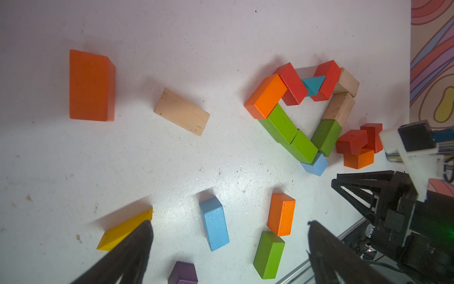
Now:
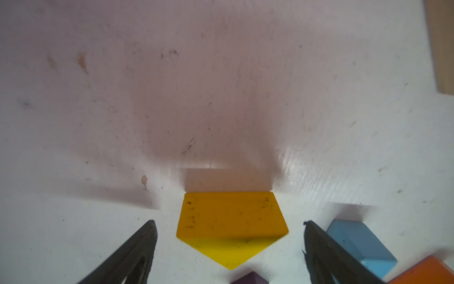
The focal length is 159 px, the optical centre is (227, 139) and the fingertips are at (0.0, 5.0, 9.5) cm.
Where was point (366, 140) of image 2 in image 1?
[181, 162]
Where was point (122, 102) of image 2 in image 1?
[53, 205]
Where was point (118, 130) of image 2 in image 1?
[55, 218]
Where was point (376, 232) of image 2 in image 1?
[225, 197]
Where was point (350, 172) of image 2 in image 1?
[186, 178]
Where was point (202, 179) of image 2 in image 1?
[111, 220]
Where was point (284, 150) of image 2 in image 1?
[145, 185]
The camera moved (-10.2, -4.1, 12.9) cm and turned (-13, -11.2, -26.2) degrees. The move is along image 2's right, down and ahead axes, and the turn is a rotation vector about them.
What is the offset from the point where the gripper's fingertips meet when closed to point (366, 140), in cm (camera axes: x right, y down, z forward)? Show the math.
In image 1: (181, 162)
Lens distortion: small
With the camera's turn undone = (181, 162) rotated by (13, 11.2, 26.2) degrees = (215, 112)
Disparity in x = 215 - 366 = -151 px
Pixels from centre = 215 - 227 = -12 px
Depth = (focal length * move right - pixels from centre * move ahead) / disparity = (159 * (-10.2) - (-12) * 12.9) / (-151) = (-1621.8 - (-154.8)) / (-151) = -1467 / (-151) = 9.7 cm
Right of the camera = (x - centre x) * depth / focal length = (366 - 227) * 9.7 / 159 = 8.5 cm
Down from the camera = (y - centre y) * depth / focal length = (140 - 139) * 9.7 / 159 = 0.1 cm
Offset = (right, down, depth) - fingertips = (8.5, 0.1, 9.7) - (0.0, 5.0, 9.5) = (8.5, -4.9, 0.2) cm
Between the fingers? no
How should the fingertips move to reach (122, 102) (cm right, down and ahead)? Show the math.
In image 1: (53, 205)
Lens distortion: small
With the camera's turn undone = (53, 205) rotated by (13, 11.2, 26.2) degrees = (109, 98)
Disparity in x = 109 - 122 = -13 px
Pixels from centre = 109 - 227 = -118 px
Depth = (focal length * move right - pixels from centre * move ahead) / disparity = (159 * (-10.2) - (-118) * 12.9) / (-13) = (-1621.8 - (-1522.2)) / (-13) = -99.6 / (-13) = 7.7 cm
Right of the camera = (x - centre x) * depth / focal length = (122 - 227) * 7.7 / 159 = -5.1 cm
Down from the camera = (y - centre y) * depth / focal length = (102 - 139) * 7.7 / 159 = -1.8 cm
Offset = (right, down, depth) - fingertips = (-5.1, -1.8, 7.7) - (0.0, 5.0, 9.5) = (-5.1, -6.8, -1.8) cm
Between the fingers? no
